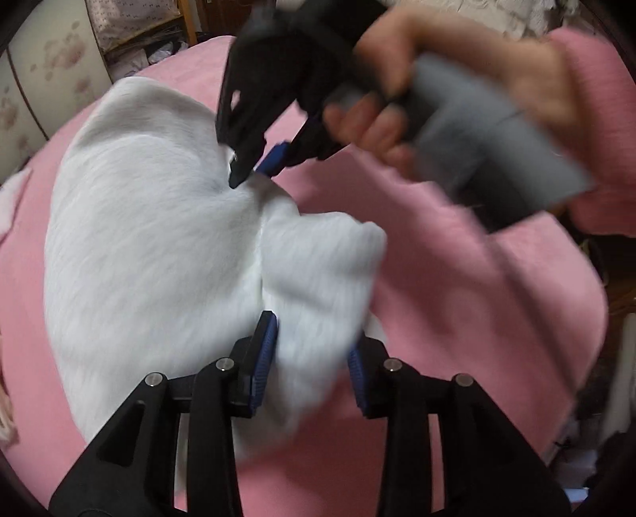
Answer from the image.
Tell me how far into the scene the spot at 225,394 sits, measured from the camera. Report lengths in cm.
6.6 centimetres
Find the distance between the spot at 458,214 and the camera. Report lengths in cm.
32.6 centimetres
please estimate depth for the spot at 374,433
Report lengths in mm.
196 millimetres
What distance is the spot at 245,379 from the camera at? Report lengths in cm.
7.3 centimetres
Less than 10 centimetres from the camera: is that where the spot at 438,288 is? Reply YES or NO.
NO
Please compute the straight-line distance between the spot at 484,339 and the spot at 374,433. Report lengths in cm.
17.6 centimetres
